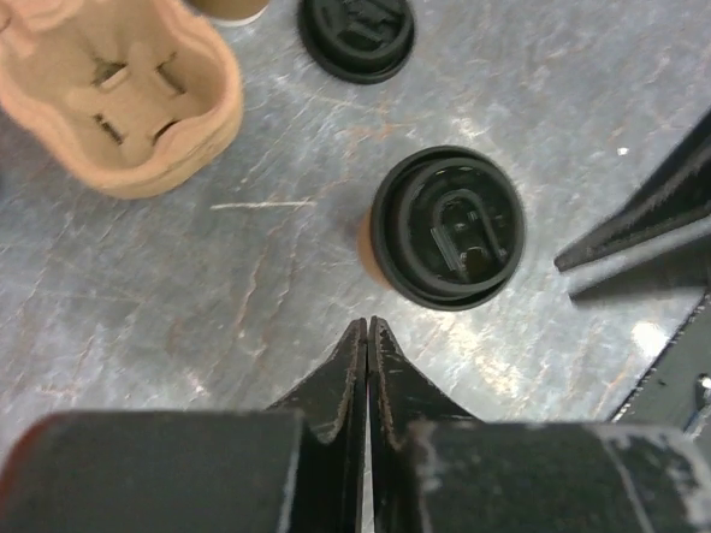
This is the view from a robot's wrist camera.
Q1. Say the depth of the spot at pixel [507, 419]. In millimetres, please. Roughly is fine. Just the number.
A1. 358

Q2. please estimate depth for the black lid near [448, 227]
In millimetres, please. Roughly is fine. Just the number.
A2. 244

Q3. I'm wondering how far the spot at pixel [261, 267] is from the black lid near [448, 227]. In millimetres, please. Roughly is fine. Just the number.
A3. 138

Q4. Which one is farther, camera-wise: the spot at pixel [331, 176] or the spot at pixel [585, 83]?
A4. spot at pixel [585, 83]

